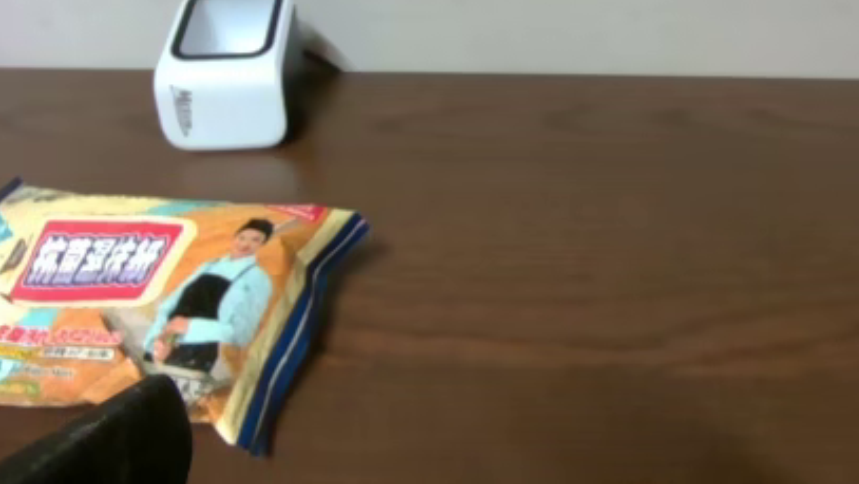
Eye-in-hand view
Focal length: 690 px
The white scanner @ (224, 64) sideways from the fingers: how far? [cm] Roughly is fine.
Just about 21 cm left.
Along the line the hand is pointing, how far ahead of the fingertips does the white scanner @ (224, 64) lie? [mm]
384 mm from the fingertips.
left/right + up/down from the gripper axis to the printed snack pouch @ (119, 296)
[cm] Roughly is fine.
Shift 18 cm left and 10 cm down.
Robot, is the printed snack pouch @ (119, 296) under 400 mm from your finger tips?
yes
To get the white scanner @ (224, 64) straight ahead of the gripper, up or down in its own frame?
Go down.
